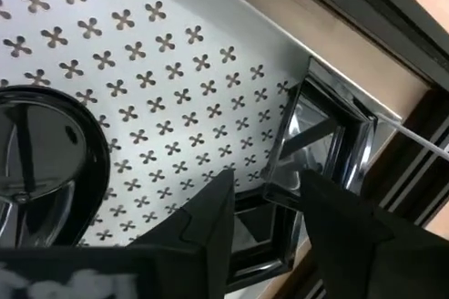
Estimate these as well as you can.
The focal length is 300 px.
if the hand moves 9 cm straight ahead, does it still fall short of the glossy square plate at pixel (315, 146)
no
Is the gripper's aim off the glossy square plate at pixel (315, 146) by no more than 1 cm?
no
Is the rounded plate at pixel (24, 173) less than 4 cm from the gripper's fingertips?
no
